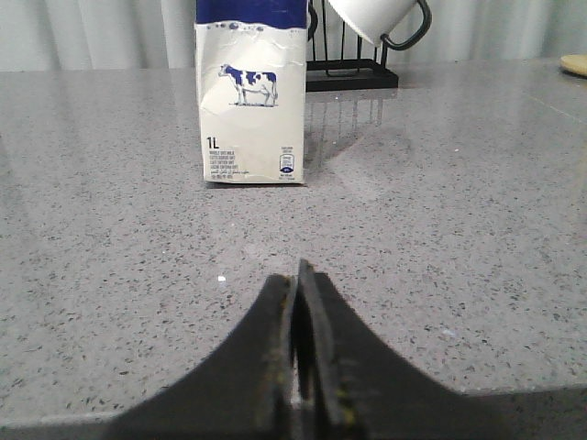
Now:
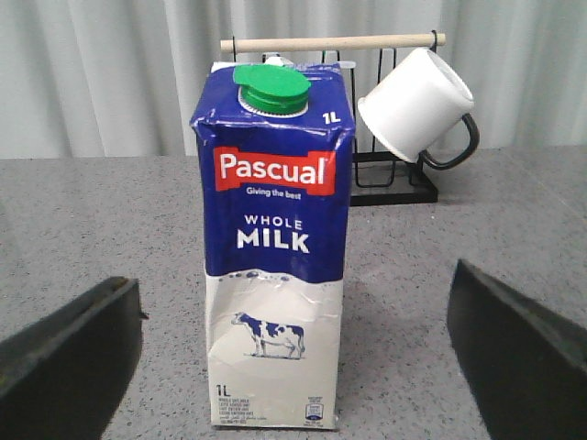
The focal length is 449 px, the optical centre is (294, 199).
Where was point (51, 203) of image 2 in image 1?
[48, 93]
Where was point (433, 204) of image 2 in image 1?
[394, 89]
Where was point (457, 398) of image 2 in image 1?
[403, 170]
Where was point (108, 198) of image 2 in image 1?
[100, 90]
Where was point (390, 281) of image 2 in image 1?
[353, 124]
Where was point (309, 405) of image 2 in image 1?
[282, 156]
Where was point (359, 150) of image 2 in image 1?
[329, 58]
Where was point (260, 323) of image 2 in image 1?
[241, 72]
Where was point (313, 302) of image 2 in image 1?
[283, 48]
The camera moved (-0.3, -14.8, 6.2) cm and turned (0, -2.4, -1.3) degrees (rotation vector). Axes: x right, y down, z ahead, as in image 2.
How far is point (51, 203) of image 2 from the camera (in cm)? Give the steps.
In image 1: (48, 93)
Lens distortion: small
With the camera's turn undone = (48, 93) rotated by (0, 2.4, 1.3) degrees = (74, 90)
Disparity in y = 90 - 203 = -113 px
Pixels from centre = 90 - 199 = -109 px
Depth = (focal length * move down - pixels from centre * move ahead) / disparity = (449 * (-14.8) - (-109) * 6.2) / (-113) = (-6645.2 - (-675.8)) / (-113) = -5969.4 / (-113) = 52.8 cm
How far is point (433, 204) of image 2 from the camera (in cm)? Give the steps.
In image 1: (394, 89)
Lens distortion: small
With the camera's turn undone = (394, 89) rotated by (0, 2.4, 1.3) degrees = (416, 90)
Disparity in y = 90 - 204 = -114 px
Pixels from centre = 90 - 199 = -109 px
Depth = (focal length * move down - pixels from centre * move ahead) / disparity = (449 * (-14.8) - (-109) * 6.2) / (-114) = (-6645.2 - (-675.8)) / (-114) = -5969.4 / (-114) = 52.4 cm
